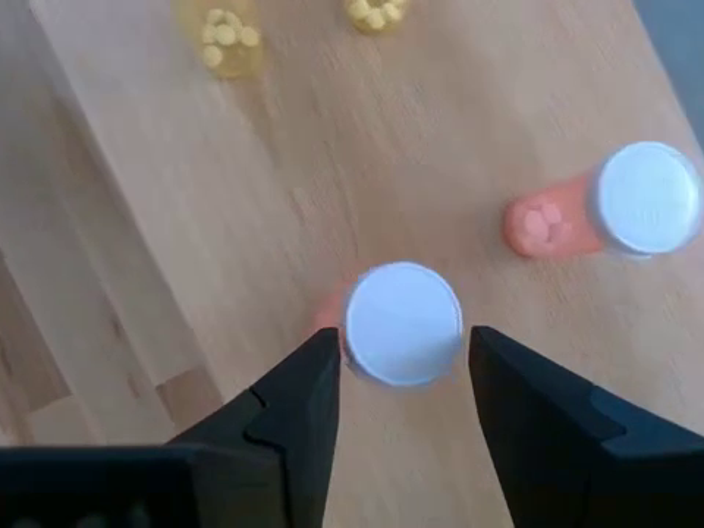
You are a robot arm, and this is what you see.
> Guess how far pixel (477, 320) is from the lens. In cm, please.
about 16.7 centimetres
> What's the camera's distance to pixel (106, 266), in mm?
about 297 millimetres
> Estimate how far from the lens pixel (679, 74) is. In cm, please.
about 126.2 centimetres
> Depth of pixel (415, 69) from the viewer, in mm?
about 168 millimetres
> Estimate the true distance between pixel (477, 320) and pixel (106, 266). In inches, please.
about 9.3 inches
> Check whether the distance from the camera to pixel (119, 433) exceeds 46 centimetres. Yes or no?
no
